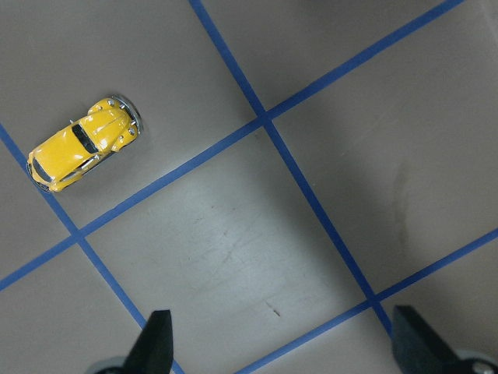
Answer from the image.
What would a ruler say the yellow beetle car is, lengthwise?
0.124 metres.
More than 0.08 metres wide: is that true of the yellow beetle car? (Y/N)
N.
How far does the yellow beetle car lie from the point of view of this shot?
0.341 metres.
